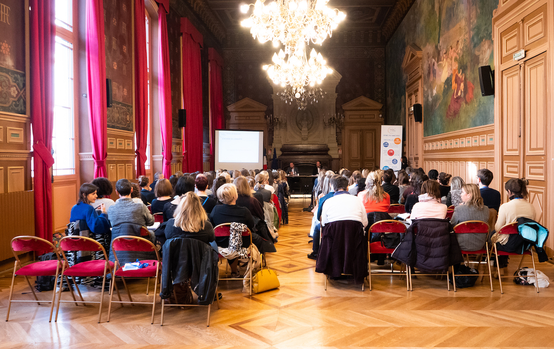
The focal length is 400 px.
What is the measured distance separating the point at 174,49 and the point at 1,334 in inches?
371

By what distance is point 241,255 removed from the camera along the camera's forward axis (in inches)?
163

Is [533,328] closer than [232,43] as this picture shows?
Yes

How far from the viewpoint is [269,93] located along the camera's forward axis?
669 inches

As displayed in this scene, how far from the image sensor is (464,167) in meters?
8.68

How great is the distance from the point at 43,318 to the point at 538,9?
23.5ft

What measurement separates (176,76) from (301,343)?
9901 millimetres

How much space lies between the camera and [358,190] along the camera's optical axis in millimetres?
5523

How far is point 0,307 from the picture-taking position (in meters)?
3.71

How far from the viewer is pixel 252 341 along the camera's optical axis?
300cm

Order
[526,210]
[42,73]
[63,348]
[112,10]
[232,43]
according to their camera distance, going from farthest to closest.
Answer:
1. [232,43]
2. [112,10]
3. [42,73]
4. [526,210]
5. [63,348]

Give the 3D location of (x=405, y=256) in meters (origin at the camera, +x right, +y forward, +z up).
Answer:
(1.34, 4.14, -0.85)

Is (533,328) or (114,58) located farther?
(114,58)

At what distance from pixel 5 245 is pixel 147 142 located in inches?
211

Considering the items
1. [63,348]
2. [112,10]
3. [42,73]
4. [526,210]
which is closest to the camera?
[63,348]

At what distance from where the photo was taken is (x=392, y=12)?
14.7m

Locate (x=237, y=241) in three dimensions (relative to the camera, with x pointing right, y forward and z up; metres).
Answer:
(-0.41, 4.05, -0.68)

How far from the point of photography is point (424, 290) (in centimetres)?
419

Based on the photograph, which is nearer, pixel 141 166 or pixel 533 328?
pixel 533 328

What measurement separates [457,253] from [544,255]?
37.4 inches

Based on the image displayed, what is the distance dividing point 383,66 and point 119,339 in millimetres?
15953

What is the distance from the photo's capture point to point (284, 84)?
9.61m

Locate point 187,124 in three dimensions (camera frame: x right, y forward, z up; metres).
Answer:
(-2.73, 12.10, 1.53)
